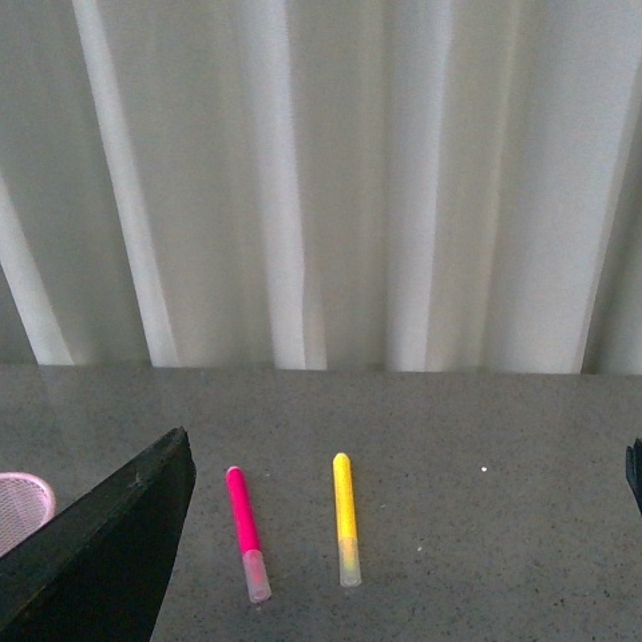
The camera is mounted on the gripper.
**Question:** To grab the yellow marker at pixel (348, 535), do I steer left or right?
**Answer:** left

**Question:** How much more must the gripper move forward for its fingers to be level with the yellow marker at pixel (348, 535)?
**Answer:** 21 cm

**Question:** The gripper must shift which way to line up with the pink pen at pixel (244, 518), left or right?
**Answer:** left

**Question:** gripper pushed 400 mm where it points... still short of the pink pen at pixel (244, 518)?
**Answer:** no

